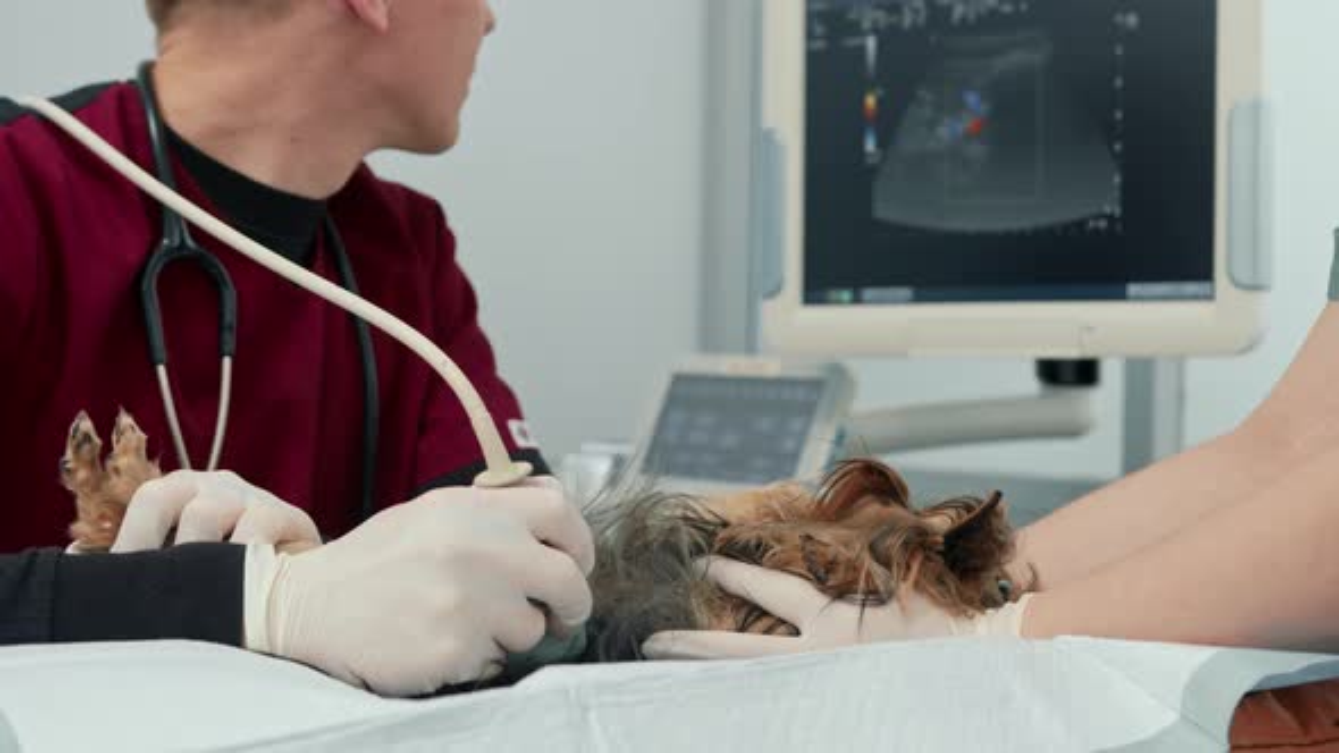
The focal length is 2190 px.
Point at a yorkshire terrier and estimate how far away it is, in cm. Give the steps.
Pixel: (681, 534)
Edge pixels: (62, 479), (1008, 561)
Span in pixels = sqrt((1008 - 62)**2 + (561 - 479)**2) = 950 px
True span ~ 47.3 cm
Depth = focal length * true span / span in pixels = 2190 * 47.3 / 950 = 109.0 cm
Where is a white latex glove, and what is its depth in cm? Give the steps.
Pixel: (820, 618)
Edge pixels: (643, 645), (1020, 618)
Span in pixels = sqrt((1020 - 643)**2 + (645 - 618)**2) = 378 px
True span ~ 18.0 cm
Depth = focal length * true span / span in pixels = 2190 * 18.0 / 378 = 104.3 cm
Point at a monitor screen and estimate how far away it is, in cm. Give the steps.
Pixel: (734, 427)
Edge pixels: (650, 443), (815, 413)
Span in pixels = sqrt((815 - 650)**2 + (443 - 413)**2) = 168 px
True span ~ 15.4 cm
Depth = focal length * true span / span in pixels = 2190 * 15.4 / 168 = 200.8 cm
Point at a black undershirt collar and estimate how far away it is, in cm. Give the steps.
Pixel: (255, 205)
Edge pixels: (169, 144), (314, 246)
Span in pixels = sqrt((314 - 169)**2 + (246 - 144)**2) = 177 px
True span ~ 12.7 cm
Depth = focal length * true span / span in pixels = 2190 * 12.7 / 177 = 157.1 cm
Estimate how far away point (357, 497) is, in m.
1.634
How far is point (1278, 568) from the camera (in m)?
0.994
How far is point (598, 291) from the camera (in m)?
2.606
